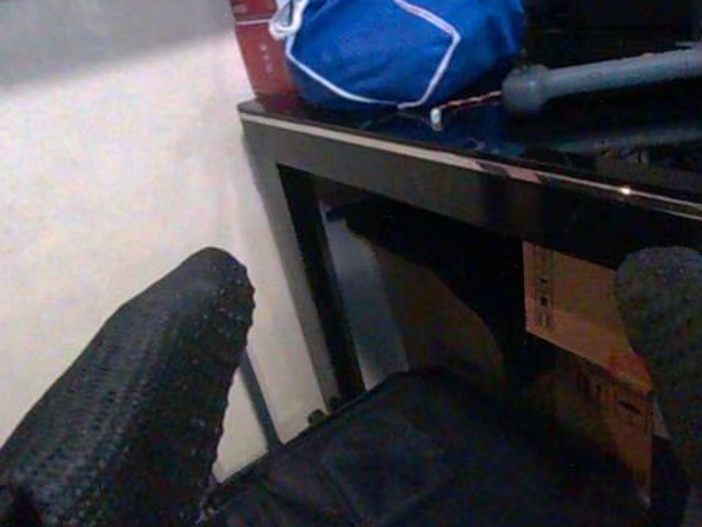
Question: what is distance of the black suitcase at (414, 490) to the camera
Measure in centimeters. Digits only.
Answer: 79.8

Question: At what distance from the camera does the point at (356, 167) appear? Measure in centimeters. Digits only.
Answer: 66.6

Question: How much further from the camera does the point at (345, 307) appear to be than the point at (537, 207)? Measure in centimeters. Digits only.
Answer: 59.9

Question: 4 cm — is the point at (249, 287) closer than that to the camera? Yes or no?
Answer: no

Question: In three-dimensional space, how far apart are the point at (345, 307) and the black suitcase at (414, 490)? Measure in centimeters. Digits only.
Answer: 35.7

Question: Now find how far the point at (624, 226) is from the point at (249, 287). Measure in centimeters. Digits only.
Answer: 36.0

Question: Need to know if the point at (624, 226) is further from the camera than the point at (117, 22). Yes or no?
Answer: no

